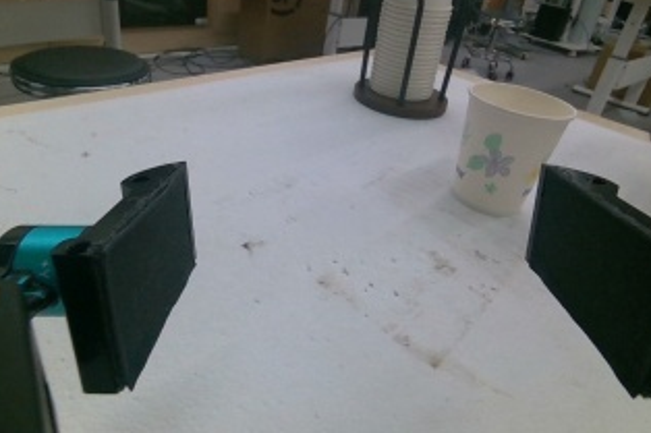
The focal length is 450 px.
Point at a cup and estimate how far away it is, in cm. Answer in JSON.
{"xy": [508, 146], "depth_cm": 30.0}
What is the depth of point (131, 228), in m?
0.076
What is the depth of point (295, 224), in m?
0.287
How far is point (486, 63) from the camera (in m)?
3.450
